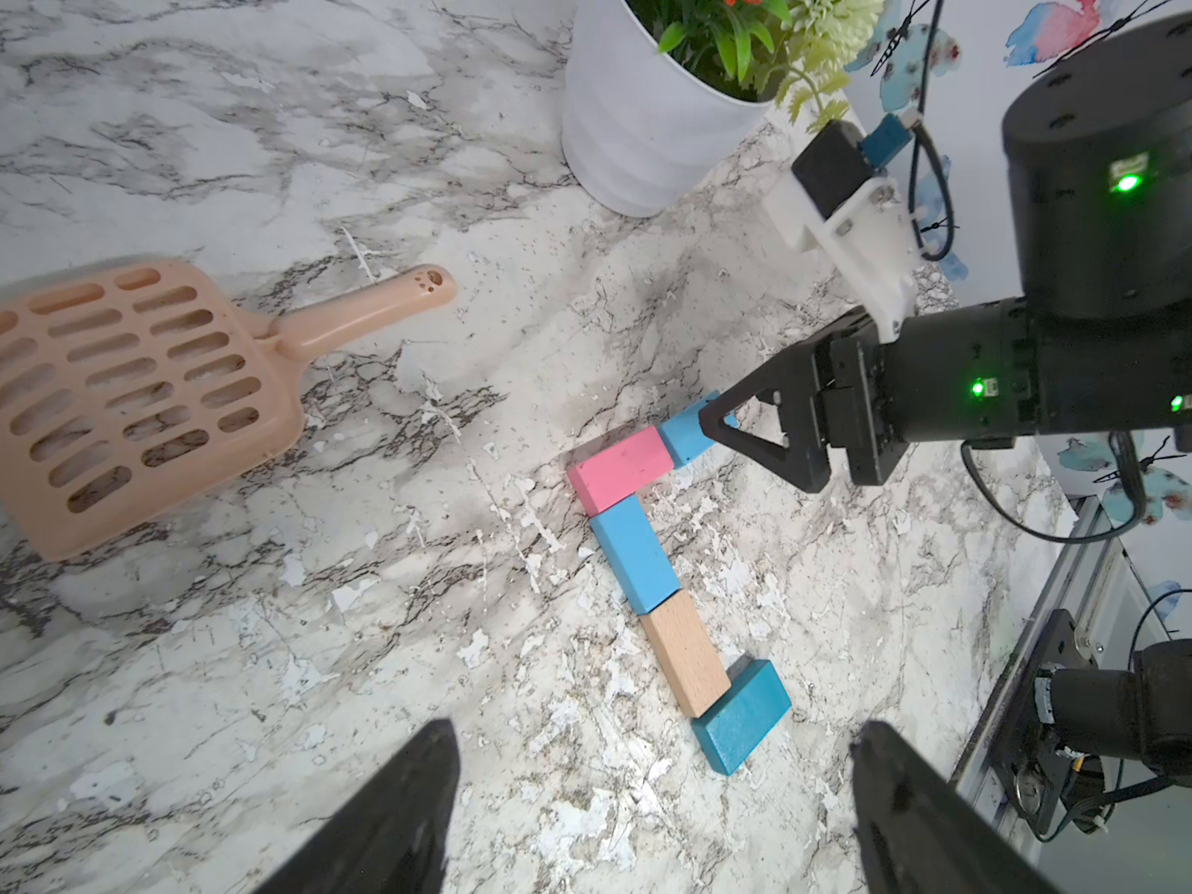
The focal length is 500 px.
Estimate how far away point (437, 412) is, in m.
0.267
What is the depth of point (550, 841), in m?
0.238
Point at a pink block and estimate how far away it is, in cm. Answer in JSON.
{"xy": [633, 460], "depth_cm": 30.0}
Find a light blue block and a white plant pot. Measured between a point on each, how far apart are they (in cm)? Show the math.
Light blue block: at (732, 728), depth ≈ 28.3 cm
White plant pot: at (653, 128), depth ≈ 29.2 cm
Difference in the image plane ≈ 32.6 cm
Depth difference = 29.2 - 28.3 = 0.9 cm
Distance = sqrt(difference in the image plane^2 + depth difference^2) = sqrt(32.6^2 + 0.9^2) = 32.6 cm
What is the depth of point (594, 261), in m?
0.346
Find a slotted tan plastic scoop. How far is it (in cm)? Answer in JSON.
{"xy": [117, 392], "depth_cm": 18.9}
